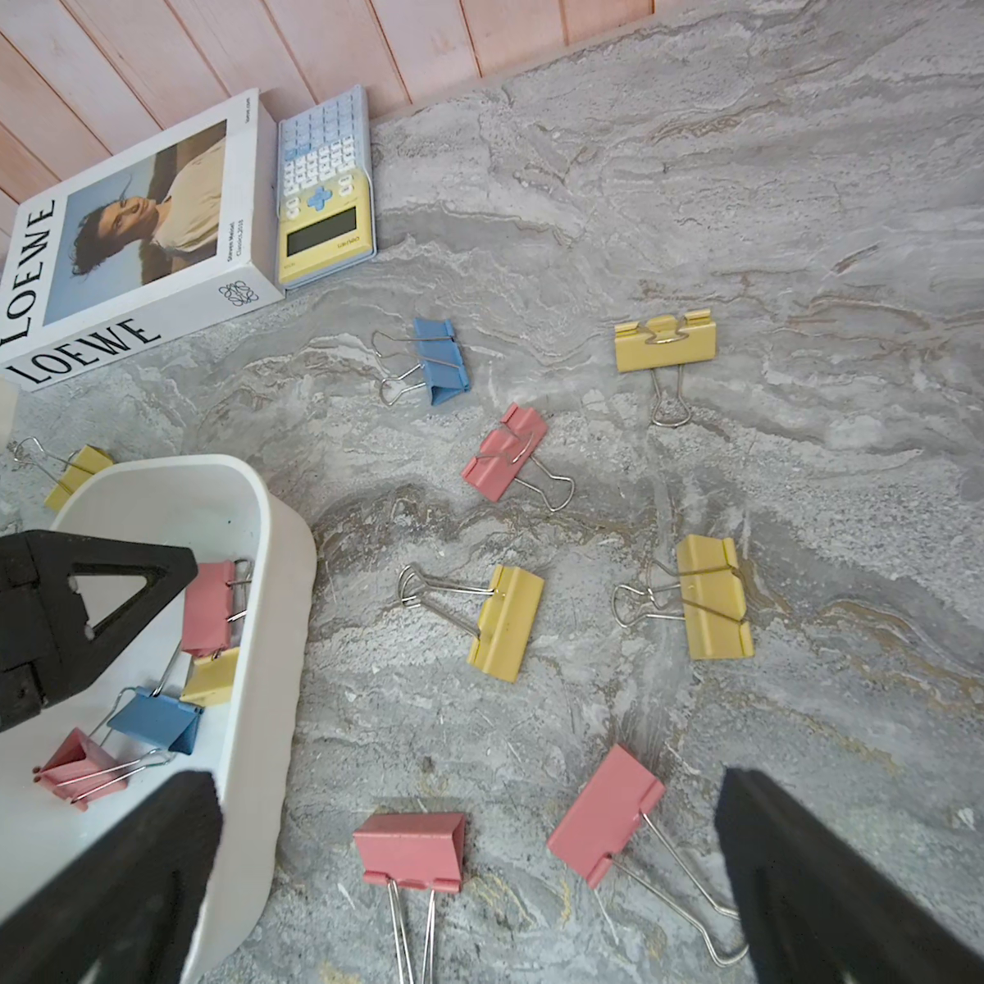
[request] What is the separation between the fingertips and the pink binder clip at (512, 442)?
[reply] 21.5cm
[request] If we only count the gripper's forward direction, how far is the yellow binder clip at (500, 633) from the fingertips?
[reply] 14.8cm
[request] Give me the side offset to the yellow binder clip at (500, 633), measured from the fingertips.
[reply] 1.2cm right
